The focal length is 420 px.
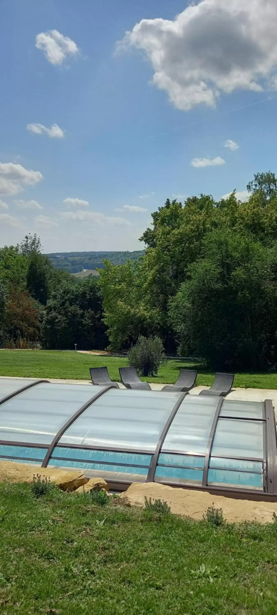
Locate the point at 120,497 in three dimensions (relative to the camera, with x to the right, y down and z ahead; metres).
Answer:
(-0.23, 2.44, 5.39)

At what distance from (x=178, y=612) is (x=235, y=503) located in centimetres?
251

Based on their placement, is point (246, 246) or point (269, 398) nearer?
point (269, 398)

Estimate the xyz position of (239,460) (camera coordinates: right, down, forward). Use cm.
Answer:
(149, 226, 619)

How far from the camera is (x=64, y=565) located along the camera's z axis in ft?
11.5

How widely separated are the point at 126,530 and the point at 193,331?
17.0 m

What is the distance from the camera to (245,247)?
20578 mm

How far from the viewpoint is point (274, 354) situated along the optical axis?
2141 cm

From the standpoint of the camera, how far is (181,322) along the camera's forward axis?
21.7m

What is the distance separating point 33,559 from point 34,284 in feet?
186

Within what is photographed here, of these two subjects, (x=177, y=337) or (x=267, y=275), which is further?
(x=177, y=337)

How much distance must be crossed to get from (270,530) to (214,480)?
167 centimetres

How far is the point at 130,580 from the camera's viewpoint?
11.0 feet

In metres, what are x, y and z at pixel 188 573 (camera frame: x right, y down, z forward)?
(0.42, 2.20, 3.46)

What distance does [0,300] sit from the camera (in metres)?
34.5

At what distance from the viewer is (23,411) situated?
7949mm

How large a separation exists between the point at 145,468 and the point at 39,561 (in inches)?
114

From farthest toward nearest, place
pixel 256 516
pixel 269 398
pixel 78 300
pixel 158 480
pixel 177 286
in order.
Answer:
1. pixel 78 300
2. pixel 177 286
3. pixel 269 398
4. pixel 158 480
5. pixel 256 516

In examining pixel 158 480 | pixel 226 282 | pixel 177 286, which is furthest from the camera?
pixel 177 286

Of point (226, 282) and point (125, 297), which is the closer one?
point (226, 282)

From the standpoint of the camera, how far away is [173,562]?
3625mm

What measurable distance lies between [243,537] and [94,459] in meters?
2.98

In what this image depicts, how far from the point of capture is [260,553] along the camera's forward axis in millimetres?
3797
